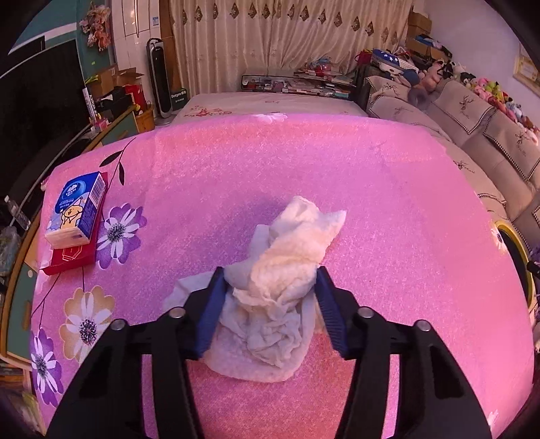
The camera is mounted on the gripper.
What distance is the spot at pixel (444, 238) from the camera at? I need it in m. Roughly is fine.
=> 0.15
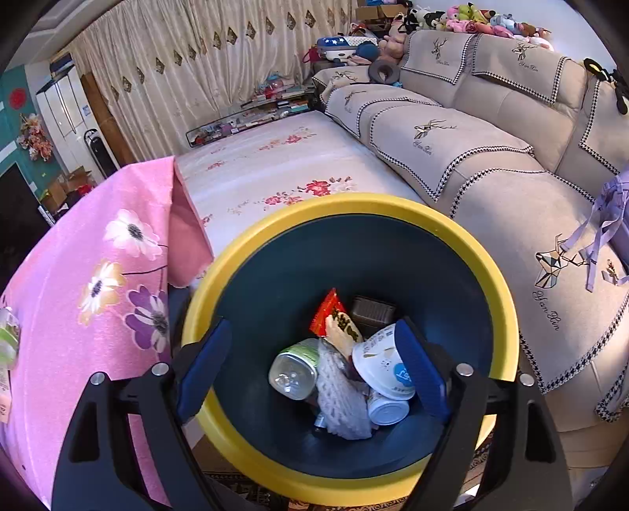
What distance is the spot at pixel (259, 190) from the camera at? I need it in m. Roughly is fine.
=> 1.16
